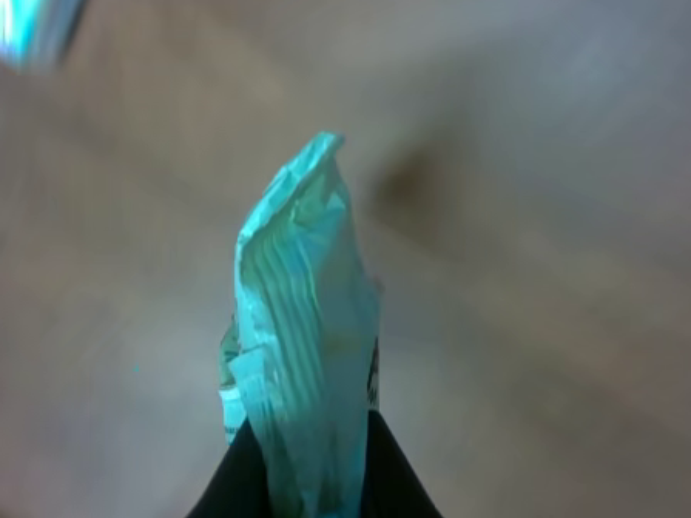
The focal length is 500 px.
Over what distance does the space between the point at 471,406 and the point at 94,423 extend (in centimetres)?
22.1

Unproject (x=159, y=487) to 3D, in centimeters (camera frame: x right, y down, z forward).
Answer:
(-11.3, 13.9, 30.0)

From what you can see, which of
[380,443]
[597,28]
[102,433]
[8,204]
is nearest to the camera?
[380,443]

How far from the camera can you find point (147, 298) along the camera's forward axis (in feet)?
0.892

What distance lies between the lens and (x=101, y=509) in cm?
31.3

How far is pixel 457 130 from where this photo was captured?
22.3 centimetres

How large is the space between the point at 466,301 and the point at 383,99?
0.335ft

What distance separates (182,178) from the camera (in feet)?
0.825

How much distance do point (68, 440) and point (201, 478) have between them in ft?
0.294

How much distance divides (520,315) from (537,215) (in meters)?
0.048

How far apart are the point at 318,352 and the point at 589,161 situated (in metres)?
0.187

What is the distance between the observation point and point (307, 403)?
73mm

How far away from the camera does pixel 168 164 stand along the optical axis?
25.1cm

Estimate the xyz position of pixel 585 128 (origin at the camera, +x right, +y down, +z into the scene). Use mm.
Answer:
(102, -56, 214)

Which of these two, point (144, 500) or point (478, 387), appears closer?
point (478, 387)

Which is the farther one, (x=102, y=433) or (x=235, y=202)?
(x=102, y=433)

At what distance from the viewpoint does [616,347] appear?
233mm

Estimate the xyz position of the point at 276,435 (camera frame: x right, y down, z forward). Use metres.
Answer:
(-0.010, 0.026, 0.072)

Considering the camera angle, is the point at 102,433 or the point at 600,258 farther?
the point at 102,433

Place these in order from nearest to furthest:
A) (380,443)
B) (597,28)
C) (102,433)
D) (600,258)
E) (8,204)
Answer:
(380,443), (597,28), (600,258), (8,204), (102,433)

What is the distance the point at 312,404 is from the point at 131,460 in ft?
0.911

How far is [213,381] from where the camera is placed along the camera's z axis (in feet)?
0.906

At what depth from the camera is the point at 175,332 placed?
0.274 m
